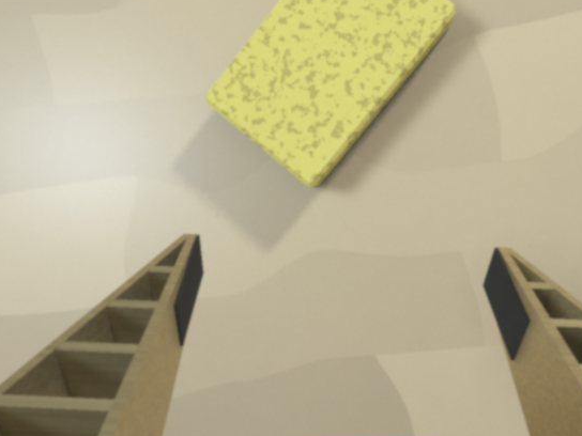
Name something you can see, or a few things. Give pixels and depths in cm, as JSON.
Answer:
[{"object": "sponge", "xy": [331, 59], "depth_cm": 24.2}]

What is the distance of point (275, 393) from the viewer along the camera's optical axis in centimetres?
28.0

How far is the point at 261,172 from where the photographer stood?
0.910 feet

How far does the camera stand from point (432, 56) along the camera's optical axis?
0.857 ft

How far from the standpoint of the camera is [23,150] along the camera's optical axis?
29.9 centimetres

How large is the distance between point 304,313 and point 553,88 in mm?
174

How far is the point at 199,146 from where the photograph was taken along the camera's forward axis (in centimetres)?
28.2

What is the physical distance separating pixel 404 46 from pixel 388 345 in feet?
0.50

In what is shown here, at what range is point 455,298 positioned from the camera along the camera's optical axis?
26.3 cm

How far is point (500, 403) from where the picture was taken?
10.30 inches

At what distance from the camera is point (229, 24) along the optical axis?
0.28 meters

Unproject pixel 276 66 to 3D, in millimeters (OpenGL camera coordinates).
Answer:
(-7, 74, -247)

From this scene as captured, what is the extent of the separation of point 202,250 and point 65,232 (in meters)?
0.08

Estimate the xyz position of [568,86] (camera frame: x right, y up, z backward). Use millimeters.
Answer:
(140, 67, -251)

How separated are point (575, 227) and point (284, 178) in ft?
0.50
